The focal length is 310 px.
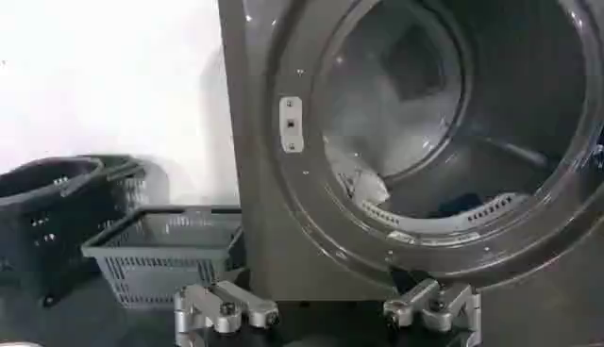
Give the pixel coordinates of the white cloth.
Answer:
(363,184)

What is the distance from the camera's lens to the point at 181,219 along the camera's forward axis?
0.654 meters

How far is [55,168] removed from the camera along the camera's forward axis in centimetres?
63.8

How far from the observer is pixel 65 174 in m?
0.644

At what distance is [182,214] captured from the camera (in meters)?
0.654
